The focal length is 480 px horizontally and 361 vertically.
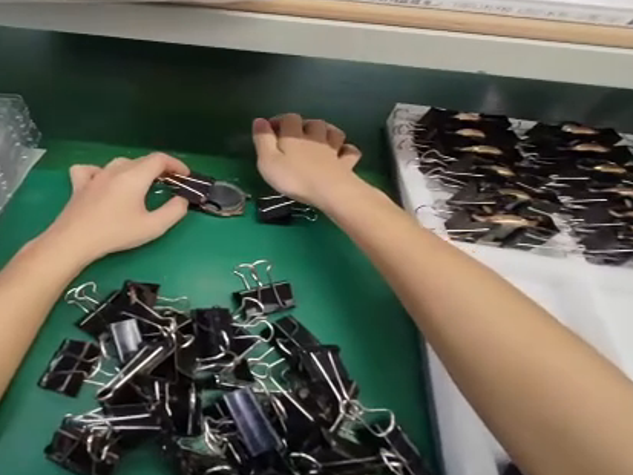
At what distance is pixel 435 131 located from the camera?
500mm

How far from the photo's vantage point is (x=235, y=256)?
0.415 meters

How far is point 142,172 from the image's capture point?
0.360m

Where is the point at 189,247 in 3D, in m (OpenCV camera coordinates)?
(-0.105, 0.013, 0.403)

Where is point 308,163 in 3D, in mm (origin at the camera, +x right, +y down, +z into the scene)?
(-6, -81, 409)

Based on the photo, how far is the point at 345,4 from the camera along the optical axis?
253 mm

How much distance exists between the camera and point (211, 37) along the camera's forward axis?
0.868 ft

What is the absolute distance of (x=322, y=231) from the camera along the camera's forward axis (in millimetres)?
463

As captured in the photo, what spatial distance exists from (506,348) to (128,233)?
0.245 meters

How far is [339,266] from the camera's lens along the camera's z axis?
1.488ft

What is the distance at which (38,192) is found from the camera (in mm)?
387

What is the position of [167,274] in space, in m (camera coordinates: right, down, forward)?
(-0.117, 0.041, 0.380)

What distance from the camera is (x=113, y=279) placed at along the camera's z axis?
362 mm
